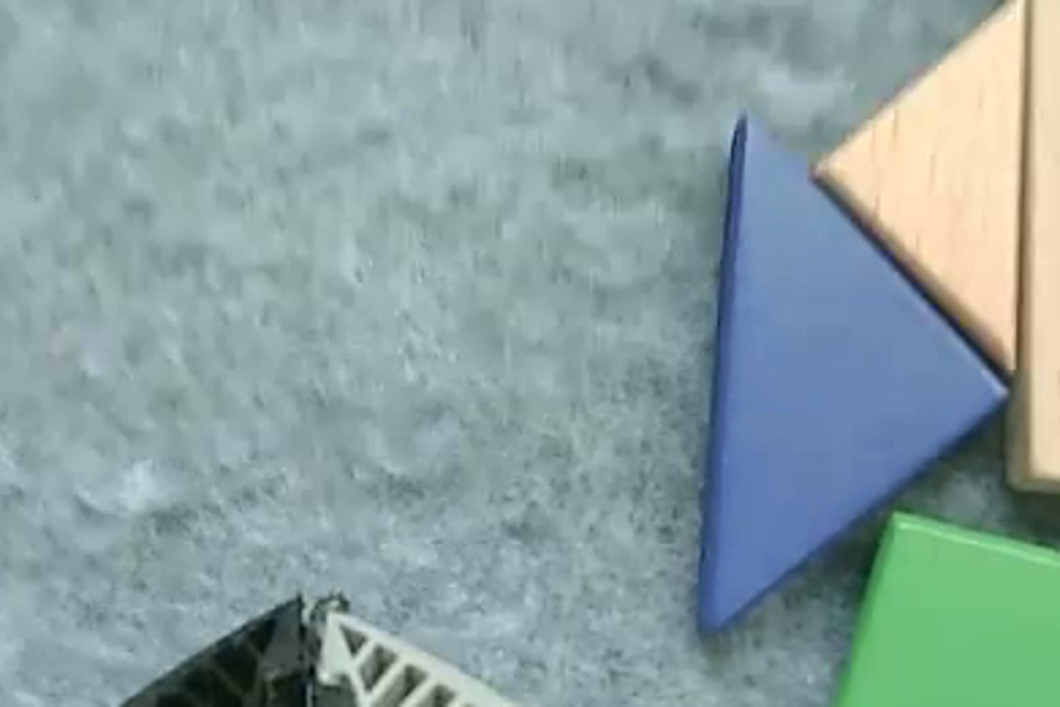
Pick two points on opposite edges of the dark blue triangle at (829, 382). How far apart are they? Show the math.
True size ≈ 3.3 cm
Edges: (716, 374), (1003, 396)
Apparent size = sqrt((1003 - 716)^2 + (396 - 374)^2) = 288 px
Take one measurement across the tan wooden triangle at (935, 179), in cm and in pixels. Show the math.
True size ≈ 2.4 cm
Edges: (819, 176), (1020, 182)
Apparent size = sqrt((1020 - 819)^2 + (182 - 176)^2) = 201 px
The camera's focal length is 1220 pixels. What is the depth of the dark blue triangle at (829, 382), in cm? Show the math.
Depth = focal length * true size / apparent size = 1220 * 3.3 / 288 = 14.0 cm
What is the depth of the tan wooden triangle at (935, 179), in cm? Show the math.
Depth = focal length * true size / apparent size = 1220 * 2.4 / 201 = 14.6 cm
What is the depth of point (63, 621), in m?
0.17
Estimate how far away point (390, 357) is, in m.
0.17
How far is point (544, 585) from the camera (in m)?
0.16
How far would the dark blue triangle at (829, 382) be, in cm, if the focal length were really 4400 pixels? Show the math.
Depth = focal length * true size / apparent size = 4400 * 3.3 / 288 = 50.4 cm
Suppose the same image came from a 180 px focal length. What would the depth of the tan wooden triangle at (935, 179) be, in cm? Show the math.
Depth = focal length * true size / apparent size = 180 * 2.4 / 201 = 2.1 cm
